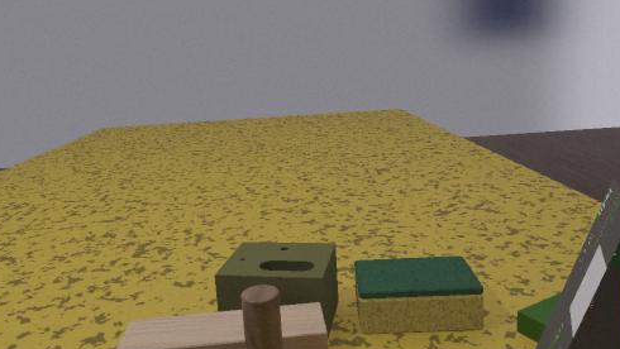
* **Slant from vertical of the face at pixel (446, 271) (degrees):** 90
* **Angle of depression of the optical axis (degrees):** 14
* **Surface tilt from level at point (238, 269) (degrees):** 2
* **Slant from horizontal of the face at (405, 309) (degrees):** 90
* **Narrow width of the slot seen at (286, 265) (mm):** 19
